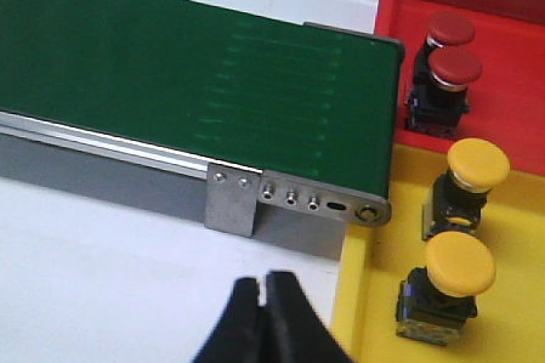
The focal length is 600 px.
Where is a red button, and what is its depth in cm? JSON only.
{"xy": [450, 27], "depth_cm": 45.6}
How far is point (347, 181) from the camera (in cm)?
35.9
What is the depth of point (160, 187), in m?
0.431
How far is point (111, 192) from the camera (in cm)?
42.4
